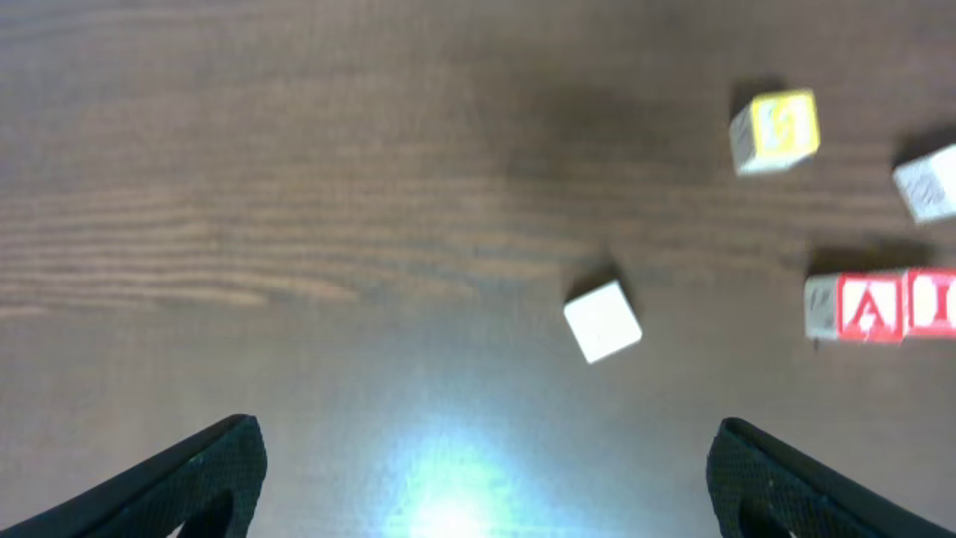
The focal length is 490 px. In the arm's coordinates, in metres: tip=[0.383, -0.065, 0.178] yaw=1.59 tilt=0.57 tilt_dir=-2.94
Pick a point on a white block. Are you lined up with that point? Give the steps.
White block: at (923, 178)
Spot straight below the gripper: (517, 361)
Offset right in the image ≈ 0.204 m
Offset up in the image ≈ 0.096 m
Image right, in the arm's axes = (cos(yaw), sin(yaw)) = (cos(1.59), sin(1.59)) = (-0.019, 1.000)
Image up, in the arm's axes = (-sin(yaw), cos(yaw)) = (-1.000, -0.019)
Move = offset right · image right + offset up · image up = 0.204 · (-0.019, 1.000) + 0.096 · (-1.000, -0.019) = (-0.100, 0.202) m
Target = tip + move = (0.383, -0.065) + (-0.100, 0.202) = (0.283, 0.137) m
Length of the move = √((-0.100)² + 0.202²) = 0.225 m
Lined up (within 0.02 m)? 0.225 ≥ 0.02, so no
